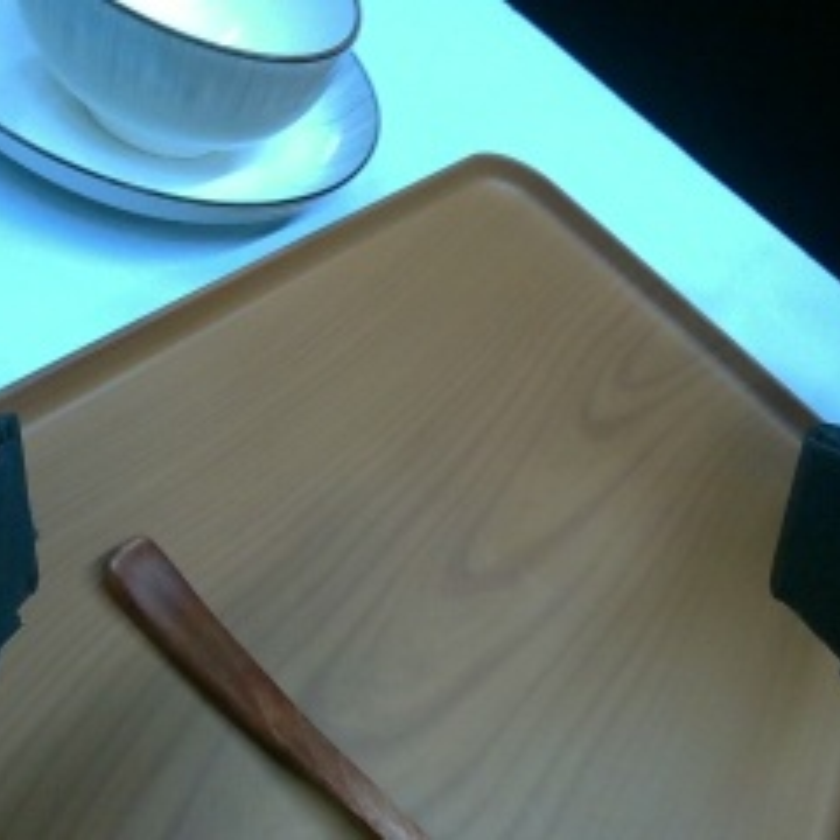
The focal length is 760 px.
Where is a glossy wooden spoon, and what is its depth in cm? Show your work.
Pixel: (148, 586)
Edges: (236, 724), (277, 686)
Apparent size = √((277 − 236)² + (724 − 686)²) = 56 px
Physical size ≈ 1.3 cm
Distance = focal length × physical size / apparent size = 760 × 1.3 / 56 = 17.6 cm
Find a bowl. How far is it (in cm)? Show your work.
Pixel: (194, 75)
Edges: (61, 78), (327, 78)
Apparent size = 327 − 61 = 266 px
Physical size ≈ 8.4 cm
Distance = focal length × physical size / apparent size = 760 × 8.4 / 266 = 24.0 cm
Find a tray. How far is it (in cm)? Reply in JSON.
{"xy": [442, 446], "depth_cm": 25.9}
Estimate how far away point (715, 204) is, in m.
0.458
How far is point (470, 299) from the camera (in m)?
0.310
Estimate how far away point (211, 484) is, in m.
0.216
